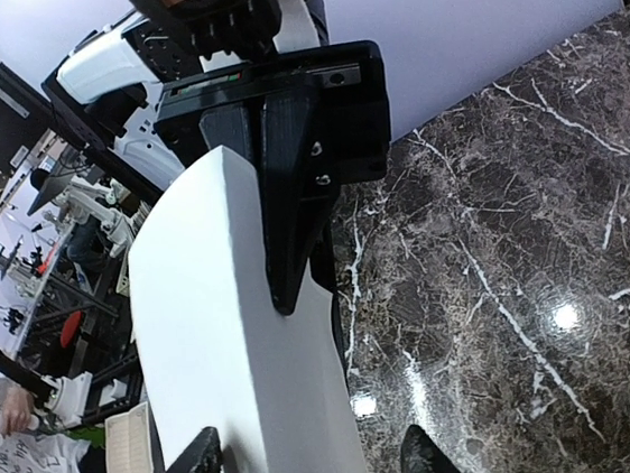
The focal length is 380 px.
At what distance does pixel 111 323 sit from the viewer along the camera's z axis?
3168mm

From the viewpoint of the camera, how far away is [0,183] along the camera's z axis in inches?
157.41

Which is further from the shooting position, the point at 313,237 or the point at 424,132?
the point at 424,132

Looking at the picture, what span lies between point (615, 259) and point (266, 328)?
14.12 inches

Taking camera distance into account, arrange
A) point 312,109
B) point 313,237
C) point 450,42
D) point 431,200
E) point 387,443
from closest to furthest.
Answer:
1. point 312,109
2. point 313,237
3. point 387,443
4. point 431,200
5. point 450,42

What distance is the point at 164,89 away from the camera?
158mm

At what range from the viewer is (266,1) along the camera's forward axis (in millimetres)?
94

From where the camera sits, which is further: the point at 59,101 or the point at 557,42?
the point at 557,42

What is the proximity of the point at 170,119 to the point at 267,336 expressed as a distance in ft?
0.326

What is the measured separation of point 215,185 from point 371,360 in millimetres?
356

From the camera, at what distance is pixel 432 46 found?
560mm

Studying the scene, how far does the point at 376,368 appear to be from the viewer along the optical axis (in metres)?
0.414

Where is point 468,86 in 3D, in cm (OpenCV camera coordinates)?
(26.7, -26.3, 60.3)

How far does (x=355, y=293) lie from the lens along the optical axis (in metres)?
0.500

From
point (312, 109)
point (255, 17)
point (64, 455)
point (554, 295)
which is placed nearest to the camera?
point (255, 17)

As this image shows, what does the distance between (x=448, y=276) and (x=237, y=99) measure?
35.2 centimetres

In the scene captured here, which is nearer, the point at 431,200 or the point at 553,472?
the point at 553,472

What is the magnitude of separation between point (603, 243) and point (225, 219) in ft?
1.230

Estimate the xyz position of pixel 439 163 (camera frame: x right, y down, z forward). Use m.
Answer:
(0.183, -0.108, 0.538)

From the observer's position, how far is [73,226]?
2903mm

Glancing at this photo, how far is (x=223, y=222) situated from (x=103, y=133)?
0.375 metres

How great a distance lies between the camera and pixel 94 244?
3.269m

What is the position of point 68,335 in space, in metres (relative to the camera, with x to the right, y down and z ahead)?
(-1.928, 0.763, 2.516)
